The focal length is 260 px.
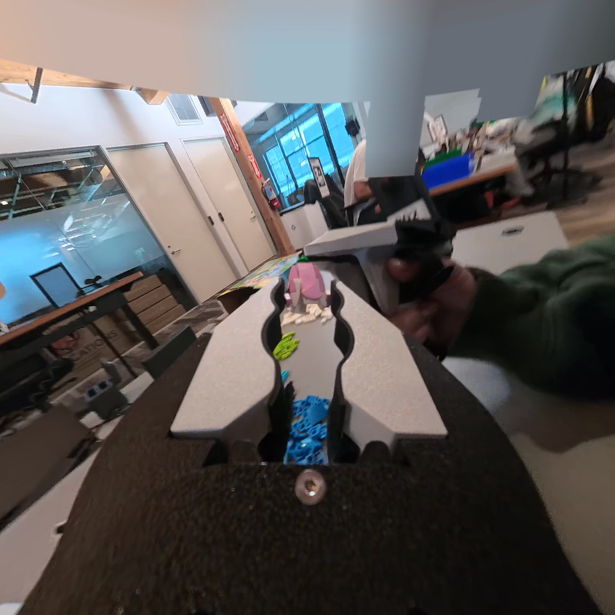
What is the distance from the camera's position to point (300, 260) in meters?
0.150

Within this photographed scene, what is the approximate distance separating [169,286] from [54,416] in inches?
153.61

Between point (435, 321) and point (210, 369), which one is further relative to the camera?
point (435, 321)

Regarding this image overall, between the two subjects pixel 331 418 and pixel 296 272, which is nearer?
pixel 296 272

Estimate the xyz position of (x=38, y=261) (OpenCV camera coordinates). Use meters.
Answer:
(-2.977, -0.505, 2.853)

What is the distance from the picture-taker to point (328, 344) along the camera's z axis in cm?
40.2

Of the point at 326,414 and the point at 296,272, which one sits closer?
the point at 296,272

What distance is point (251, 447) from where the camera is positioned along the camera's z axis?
0.194 ft

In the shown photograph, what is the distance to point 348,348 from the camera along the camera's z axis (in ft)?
0.307

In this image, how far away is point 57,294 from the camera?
1.961 meters

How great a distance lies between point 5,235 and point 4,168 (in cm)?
71.9

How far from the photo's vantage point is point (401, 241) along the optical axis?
17.0cm

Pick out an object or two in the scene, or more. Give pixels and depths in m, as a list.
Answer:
- grey table (309,352): 0.402 m

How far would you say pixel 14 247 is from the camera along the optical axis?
2721mm

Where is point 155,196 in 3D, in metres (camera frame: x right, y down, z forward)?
(-2.262, -1.652, 3.840)

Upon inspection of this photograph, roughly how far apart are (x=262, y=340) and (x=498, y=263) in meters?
0.469

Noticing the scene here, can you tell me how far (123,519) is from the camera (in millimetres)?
48

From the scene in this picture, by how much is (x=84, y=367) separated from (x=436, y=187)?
411.7cm
